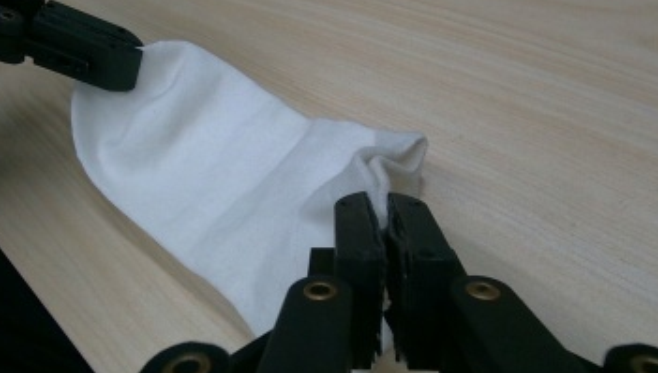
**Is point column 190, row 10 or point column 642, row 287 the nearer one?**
Point column 642, row 287.

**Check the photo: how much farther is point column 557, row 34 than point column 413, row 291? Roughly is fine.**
11 centimeters.

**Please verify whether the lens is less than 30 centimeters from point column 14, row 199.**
Yes.

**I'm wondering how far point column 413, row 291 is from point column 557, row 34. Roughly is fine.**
17 centimeters.

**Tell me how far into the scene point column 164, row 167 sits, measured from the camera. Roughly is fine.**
19 centimeters.

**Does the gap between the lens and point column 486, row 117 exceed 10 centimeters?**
Yes.

